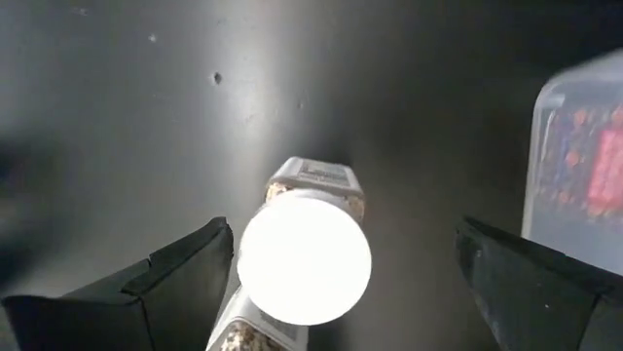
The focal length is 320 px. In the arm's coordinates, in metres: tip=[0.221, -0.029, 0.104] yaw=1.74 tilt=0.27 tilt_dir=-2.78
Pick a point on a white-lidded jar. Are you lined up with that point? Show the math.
White-lidded jar: pixel (304, 255)
Going straight down, the gripper lands at: (341, 220)
Offset right in the image: about -0.016 m
Offset up in the image: about -0.016 m
Image right, in the arm's axes = (cos(yaw), sin(yaw)) = (cos(1.74), sin(1.74)) = (-0.168, 0.986)
Image up, in the arm's axes = (-sin(yaw), cos(yaw)) = (-0.986, -0.168)
Move = offset right * image right + offset up * image up = -0.016 * (-0.168, 0.986) + (-0.016) * (-0.986, -0.168) = (0.018, -0.013) m
New position = tip + move = (0.221, -0.029) + (0.018, -0.013) = (0.239, -0.042) m
Distance to move = sqrt(0.018^2 + (-0.013)^2) = 0.022 m
Lined up (within 0.02 m)? 0.022 >= 0.02, so no
